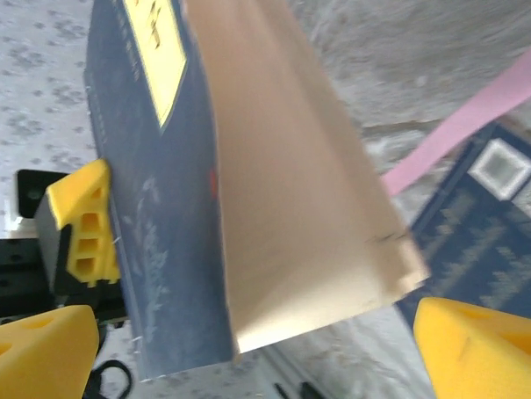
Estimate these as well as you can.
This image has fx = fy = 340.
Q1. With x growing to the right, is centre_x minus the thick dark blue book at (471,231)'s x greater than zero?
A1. No

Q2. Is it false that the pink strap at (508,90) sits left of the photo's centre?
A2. Yes

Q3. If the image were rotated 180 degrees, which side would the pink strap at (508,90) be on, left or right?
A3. Left

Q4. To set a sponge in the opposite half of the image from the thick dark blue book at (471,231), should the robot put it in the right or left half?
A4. Left

